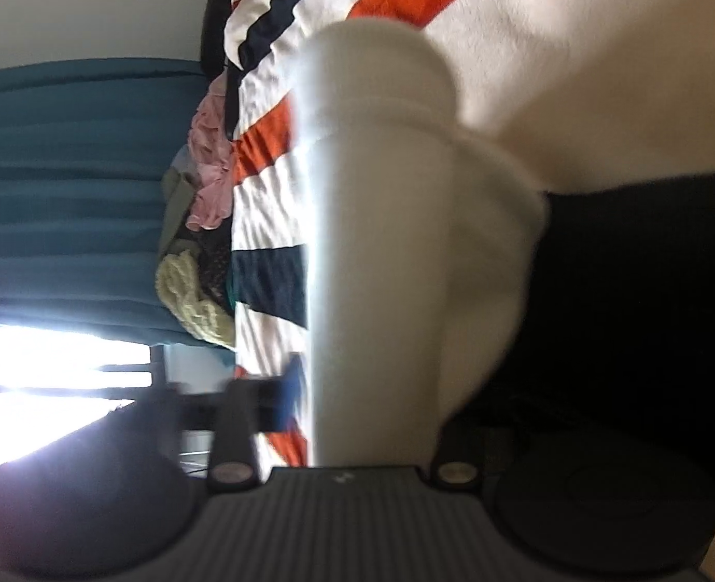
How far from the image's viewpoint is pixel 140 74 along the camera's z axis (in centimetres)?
149.5

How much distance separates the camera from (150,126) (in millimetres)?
1548

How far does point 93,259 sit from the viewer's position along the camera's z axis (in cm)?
143.5

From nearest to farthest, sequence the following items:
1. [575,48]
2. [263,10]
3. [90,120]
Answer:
[575,48], [263,10], [90,120]

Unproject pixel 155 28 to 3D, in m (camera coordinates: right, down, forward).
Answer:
(-0.926, -1.197, 1.288)

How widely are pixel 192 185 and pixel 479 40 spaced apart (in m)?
1.404

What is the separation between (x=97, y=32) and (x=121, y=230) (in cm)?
98.6

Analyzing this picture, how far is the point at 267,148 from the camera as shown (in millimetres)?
488

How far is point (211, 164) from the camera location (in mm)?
1223

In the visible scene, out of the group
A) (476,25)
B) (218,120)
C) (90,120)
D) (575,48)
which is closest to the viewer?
(575,48)

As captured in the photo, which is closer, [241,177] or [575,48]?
[575,48]

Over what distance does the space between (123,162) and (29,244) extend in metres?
0.613

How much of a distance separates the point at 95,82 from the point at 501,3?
2.086m

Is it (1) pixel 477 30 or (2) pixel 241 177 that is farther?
(2) pixel 241 177

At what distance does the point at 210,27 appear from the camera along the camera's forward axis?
1.282 m

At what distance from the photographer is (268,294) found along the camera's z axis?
1.643ft

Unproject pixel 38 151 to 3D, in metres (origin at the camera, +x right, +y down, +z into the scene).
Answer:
(-1.540, -0.653, 1.290)

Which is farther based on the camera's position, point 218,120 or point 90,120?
point 90,120

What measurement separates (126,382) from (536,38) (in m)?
2.093

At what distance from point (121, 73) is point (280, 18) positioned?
1643 mm

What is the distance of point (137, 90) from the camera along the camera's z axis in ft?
4.918

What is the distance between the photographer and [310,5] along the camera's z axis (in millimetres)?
343

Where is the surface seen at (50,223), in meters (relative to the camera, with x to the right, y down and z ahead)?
(-1.415, -0.292, 1.342)
